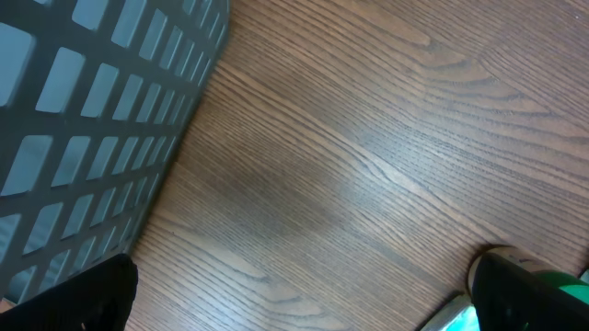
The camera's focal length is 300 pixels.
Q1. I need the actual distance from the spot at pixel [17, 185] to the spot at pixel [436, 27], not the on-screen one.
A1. 325 mm

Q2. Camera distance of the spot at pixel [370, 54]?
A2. 287 mm

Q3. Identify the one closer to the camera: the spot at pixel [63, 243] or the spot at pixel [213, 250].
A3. The spot at pixel [63, 243]

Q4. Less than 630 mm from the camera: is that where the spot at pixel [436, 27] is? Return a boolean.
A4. True

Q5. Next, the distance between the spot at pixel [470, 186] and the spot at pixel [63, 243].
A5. 323 mm

